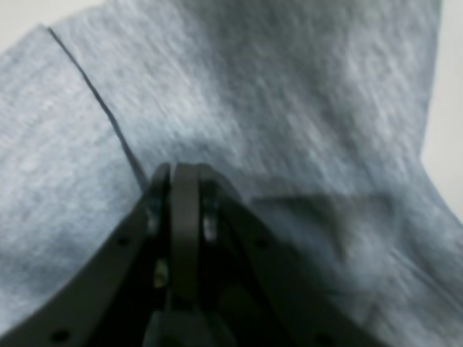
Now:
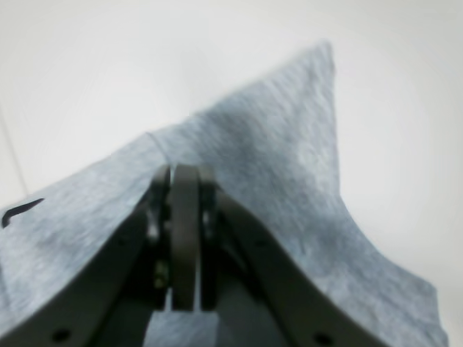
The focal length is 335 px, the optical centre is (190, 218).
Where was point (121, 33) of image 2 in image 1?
out of view
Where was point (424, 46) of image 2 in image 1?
out of view
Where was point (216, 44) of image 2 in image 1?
out of view
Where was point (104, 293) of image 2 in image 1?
on the gripper
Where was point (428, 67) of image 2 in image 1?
out of view
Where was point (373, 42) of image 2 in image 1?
out of view
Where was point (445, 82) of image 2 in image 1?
out of view
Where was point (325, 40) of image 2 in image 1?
out of view
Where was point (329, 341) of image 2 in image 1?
on the gripper
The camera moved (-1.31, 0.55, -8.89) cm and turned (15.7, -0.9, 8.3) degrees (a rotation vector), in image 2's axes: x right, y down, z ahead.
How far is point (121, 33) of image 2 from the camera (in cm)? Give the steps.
In image 1: out of view, so can't triangulate
Estimated depth ≈ 23.6 cm
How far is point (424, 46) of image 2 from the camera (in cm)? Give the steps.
In image 1: out of view, so can't triangulate
Estimated depth ≈ 20.3 cm
